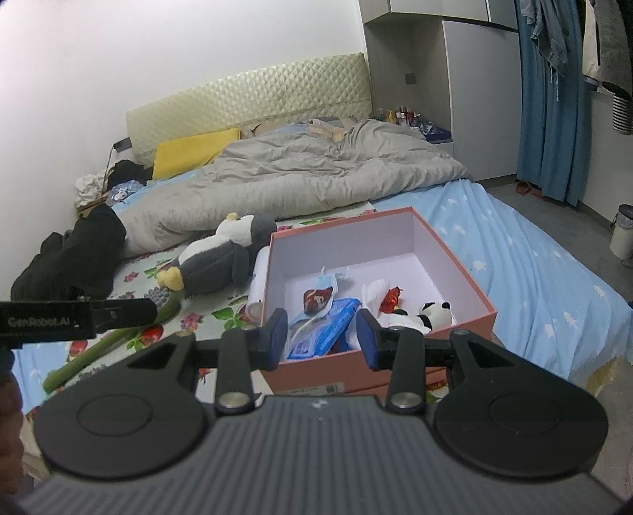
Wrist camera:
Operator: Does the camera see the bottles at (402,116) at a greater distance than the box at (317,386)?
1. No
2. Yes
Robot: 2.
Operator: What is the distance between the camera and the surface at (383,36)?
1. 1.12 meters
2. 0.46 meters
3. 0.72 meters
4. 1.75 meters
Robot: 4.
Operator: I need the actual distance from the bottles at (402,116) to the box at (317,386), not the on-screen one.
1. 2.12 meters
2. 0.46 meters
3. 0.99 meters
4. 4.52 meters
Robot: 1.
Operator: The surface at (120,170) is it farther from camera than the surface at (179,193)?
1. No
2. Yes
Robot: 2.
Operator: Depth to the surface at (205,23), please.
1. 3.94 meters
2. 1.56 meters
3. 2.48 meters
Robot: 2.
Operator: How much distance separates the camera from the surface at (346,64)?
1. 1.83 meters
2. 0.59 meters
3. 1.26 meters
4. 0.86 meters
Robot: 1.
